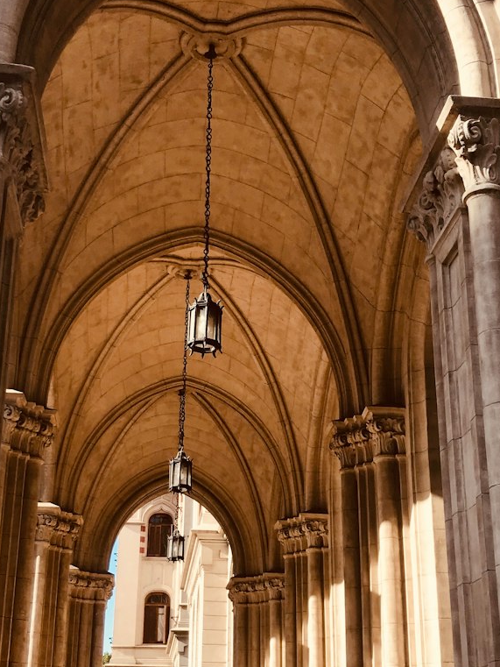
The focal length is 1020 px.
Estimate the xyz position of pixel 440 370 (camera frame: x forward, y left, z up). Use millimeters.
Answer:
(5989, -1125, -219)

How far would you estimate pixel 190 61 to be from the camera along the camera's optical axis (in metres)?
10.3

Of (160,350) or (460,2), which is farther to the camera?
(160,350)

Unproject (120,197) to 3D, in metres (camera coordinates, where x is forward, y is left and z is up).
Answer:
(11.90, 1.50, 1.56)

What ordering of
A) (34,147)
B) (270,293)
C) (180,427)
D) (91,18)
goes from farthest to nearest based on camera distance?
(180,427) > (270,293) > (91,18) > (34,147)

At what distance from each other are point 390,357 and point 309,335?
4.43 metres

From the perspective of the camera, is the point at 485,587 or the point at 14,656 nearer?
the point at 485,587

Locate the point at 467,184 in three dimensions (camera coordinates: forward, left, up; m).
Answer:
(5.62, -1.19, 0.81)

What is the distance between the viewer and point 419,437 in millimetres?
10157

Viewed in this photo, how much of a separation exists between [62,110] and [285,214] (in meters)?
3.02

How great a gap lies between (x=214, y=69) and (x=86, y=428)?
8.16 meters

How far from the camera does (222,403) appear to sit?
61.6 feet

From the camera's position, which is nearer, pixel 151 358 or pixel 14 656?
pixel 14 656

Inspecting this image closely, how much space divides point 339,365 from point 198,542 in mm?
14538

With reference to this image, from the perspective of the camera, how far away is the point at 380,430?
33.7 ft

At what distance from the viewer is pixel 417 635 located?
31.2ft

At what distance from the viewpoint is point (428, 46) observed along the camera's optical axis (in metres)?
6.31

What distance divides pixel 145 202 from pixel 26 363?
2788mm

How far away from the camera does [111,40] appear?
9765mm

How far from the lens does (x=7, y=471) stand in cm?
1037

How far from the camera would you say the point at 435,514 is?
9692 millimetres

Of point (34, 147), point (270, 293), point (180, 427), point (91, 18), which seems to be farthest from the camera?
point (180, 427)

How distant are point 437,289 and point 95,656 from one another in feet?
47.2
